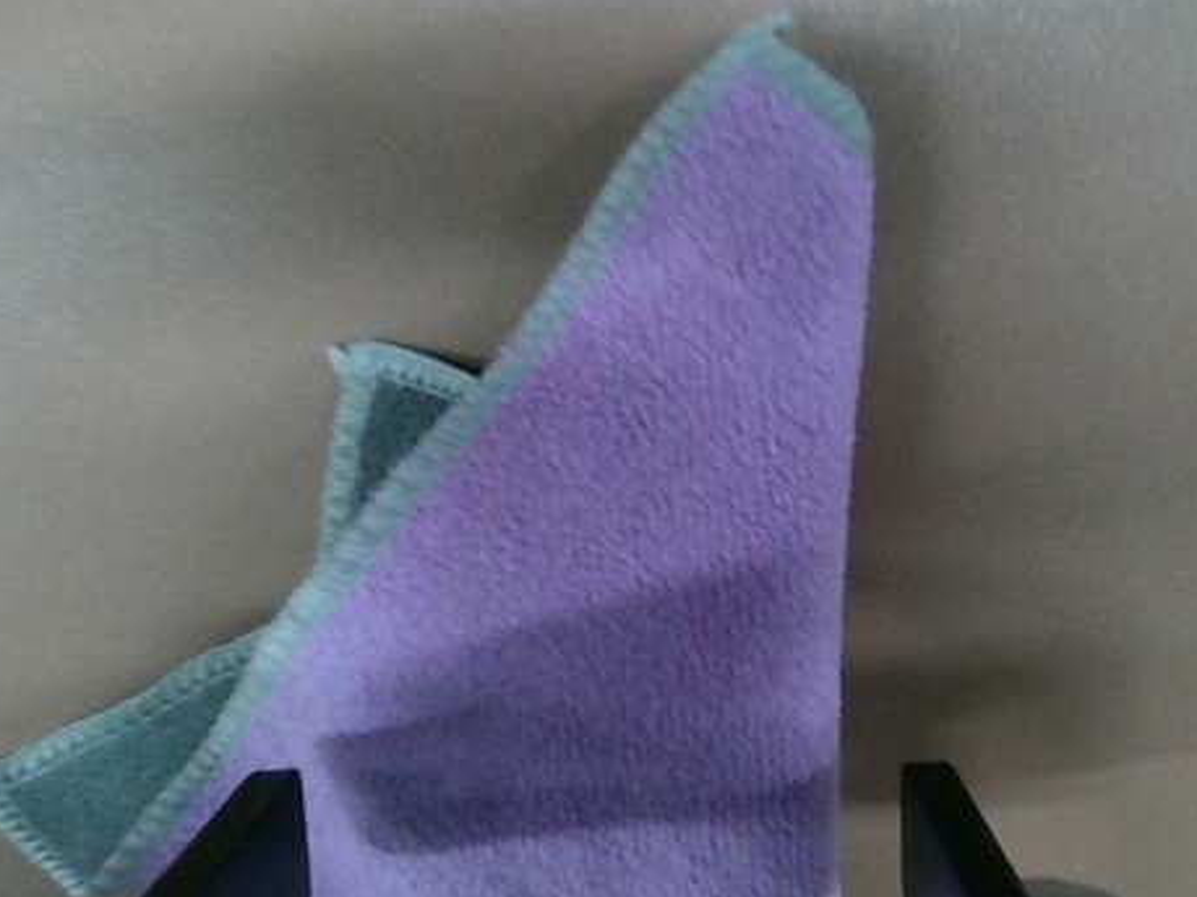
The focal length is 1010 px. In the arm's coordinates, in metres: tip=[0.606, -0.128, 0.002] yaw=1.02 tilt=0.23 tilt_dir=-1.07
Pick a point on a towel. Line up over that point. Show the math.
Towel: pixel (548, 676)
Where the gripper would land: (607, 775)
Error right in the picture ~ -0.006 m
Error up in the picture ~ 0.027 m
Picture right, in the arm's axes = (cos(yaw), sin(yaw)) = (cos(1.02), sin(1.02)) = (0.523, 0.852)
Picture up, in the arm's axes = (-sin(yaw), cos(yaw)) = (-0.852, 0.523)
Move = error right * picture right + error up * picture up = -0.006 * (0.523, 0.852) + 0.027 * (-0.852, 0.523) = (-0.026, 0.009) m
Goal = tip + move = (0.606, -0.128) + (-0.026, 0.009) = (0.580, -0.119) m
Distance to move = sqrt((-0.026)**2 + 0.009**2) = 0.028 m
Lined up already (within 0.02 m)? 0.028 >= 0.02, so no
